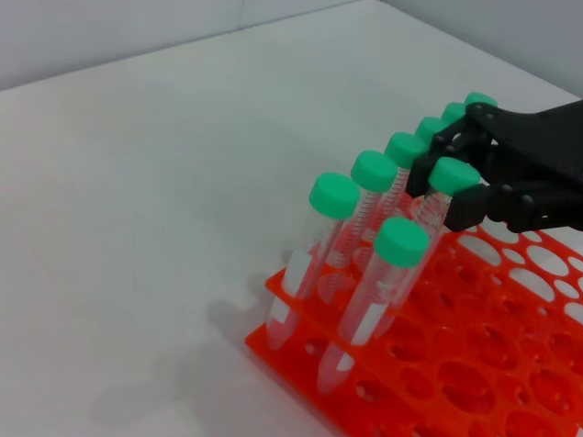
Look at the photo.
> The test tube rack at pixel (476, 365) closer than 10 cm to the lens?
No.
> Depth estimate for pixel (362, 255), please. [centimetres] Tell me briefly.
I'd estimate 30.8 cm.
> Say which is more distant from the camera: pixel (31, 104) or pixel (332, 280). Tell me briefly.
Pixel (31, 104) is further.
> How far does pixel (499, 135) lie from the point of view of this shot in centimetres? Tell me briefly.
Roughly 26.5 cm from the viewpoint.
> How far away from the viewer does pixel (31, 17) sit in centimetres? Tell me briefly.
Maybe 42.8 cm.
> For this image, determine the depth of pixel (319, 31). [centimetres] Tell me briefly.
Somewhere near 72.2 cm.
